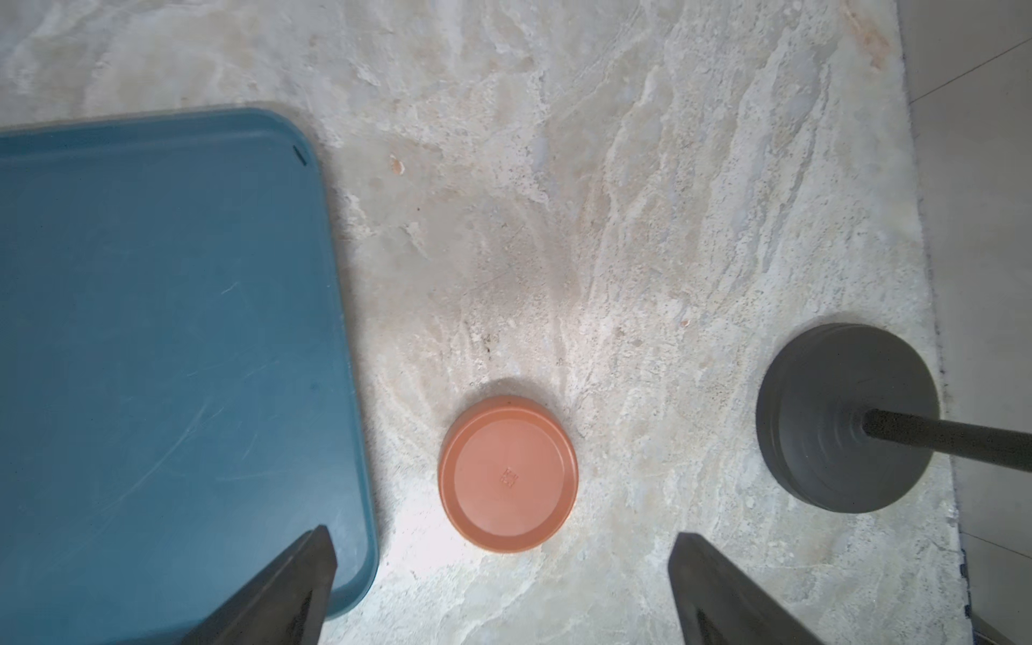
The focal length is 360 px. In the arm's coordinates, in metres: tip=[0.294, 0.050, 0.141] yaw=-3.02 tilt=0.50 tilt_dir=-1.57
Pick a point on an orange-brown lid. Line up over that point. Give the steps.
Orange-brown lid: at (508, 475)
Spot straight below the gripper: (489, 443)
Error right in the picture ≈ 0.011 m
Error up in the picture ≈ -0.016 m
Picture right, in the arm's axes = (cos(yaw), sin(yaw)) = (cos(-3.02), sin(-3.02)) = (-0.993, -0.121)
Picture up, in the arm's axes = (-sin(yaw), cos(yaw)) = (0.121, -0.993)
Move = error right × picture right + error up × picture up = 0.011 × (-0.993, -0.121) + (-0.016) × (0.121, -0.993) = (-0.013, 0.015) m
Target = tip + move = (0.294, 0.050) + (-0.013, 0.015) = (0.281, 0.065) m
Length of the move = √((-0.013)² + 0.015²) = 0.01985 m
Already lined up (within 0.02 m)? 0.01985 < 0.02, so yes
